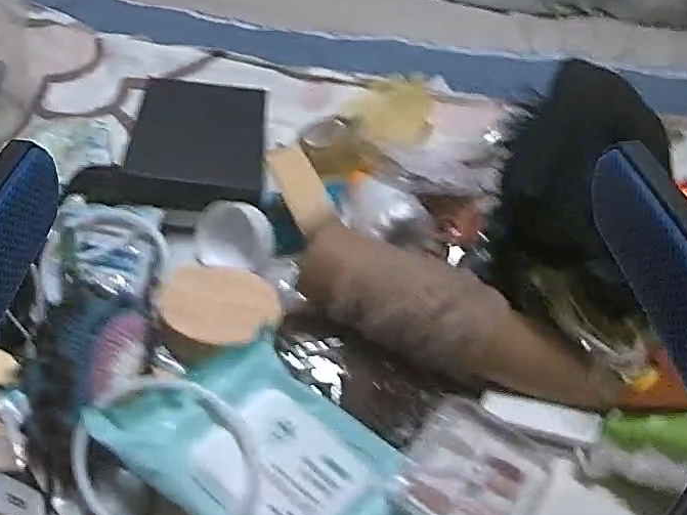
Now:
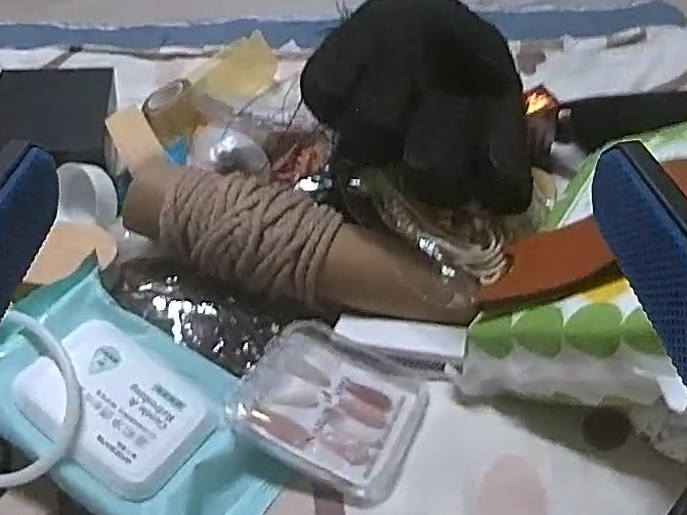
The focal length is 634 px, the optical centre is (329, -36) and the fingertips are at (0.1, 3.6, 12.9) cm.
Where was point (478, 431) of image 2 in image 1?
[591, 508]
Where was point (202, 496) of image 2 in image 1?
out of view
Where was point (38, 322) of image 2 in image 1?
[213, 391]
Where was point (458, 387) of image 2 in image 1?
[581, 468]
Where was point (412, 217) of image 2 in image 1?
[577, 316]
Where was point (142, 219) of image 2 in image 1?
[317, 285]
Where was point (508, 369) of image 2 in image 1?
[634, 462]
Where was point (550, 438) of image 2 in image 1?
out of view
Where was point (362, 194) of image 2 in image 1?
[539, 292]
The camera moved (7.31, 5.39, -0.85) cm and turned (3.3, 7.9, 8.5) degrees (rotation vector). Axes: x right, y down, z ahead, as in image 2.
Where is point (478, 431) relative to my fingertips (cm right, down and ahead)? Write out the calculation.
Match in image 1: (591, 508)
Lens distortion: too large to triangulate
Depth ≈ 21.2 cm
Right of the camera ≈ 6.4 cm
Down from the camera ≈ 20.0 cm
From the fingertips = (right, down, depth) - fingertips = (6.4, 20.0, 21.2) - (0.1, 3.6, 12.9) = (6.3, 16.4, 8.3) cm
Would closing now pinch that exact spot? no
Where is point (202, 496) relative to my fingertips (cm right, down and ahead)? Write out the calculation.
Match in image 1: out of view, so can't triangulate
Depth ≈ 17.6 cm
Right of the camera ≈ -4.9 cm
Down from the camera ≈ 20.5 cm
From the fingertips = (right, down, depth) - fingertips = (-4.9, 20.5, 17.6) - (0.1, 3.6, 12.9) = (-5.0, 16.9, 4.7) cm
Would closing now pinch that exact spot? no
